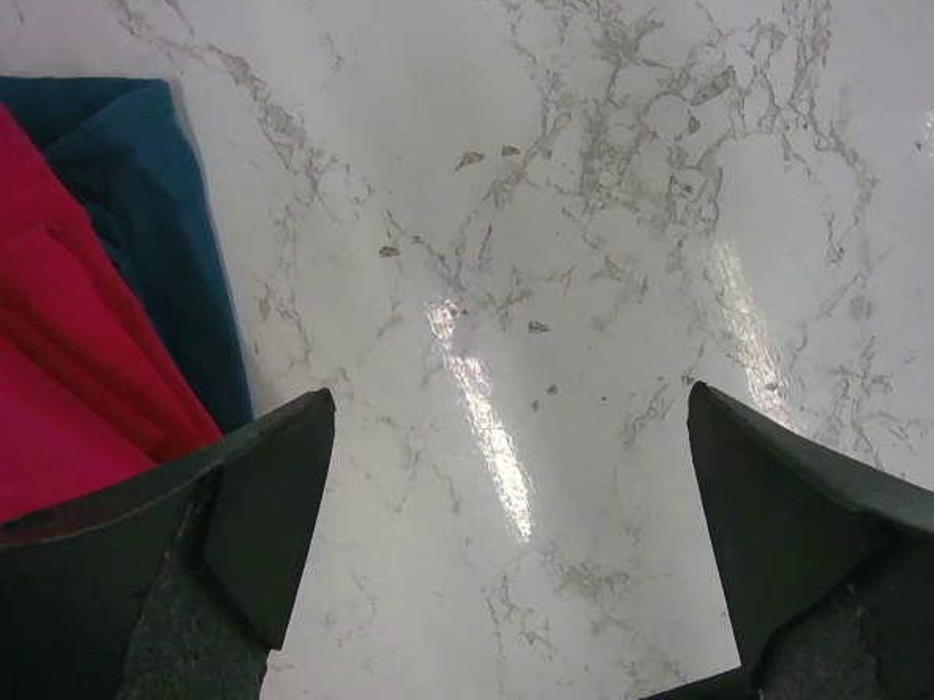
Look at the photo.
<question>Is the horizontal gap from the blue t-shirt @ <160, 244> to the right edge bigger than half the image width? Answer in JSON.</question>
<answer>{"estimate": "yes"}</answer>
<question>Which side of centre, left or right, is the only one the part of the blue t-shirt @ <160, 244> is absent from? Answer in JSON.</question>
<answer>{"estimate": "right"}</answer>
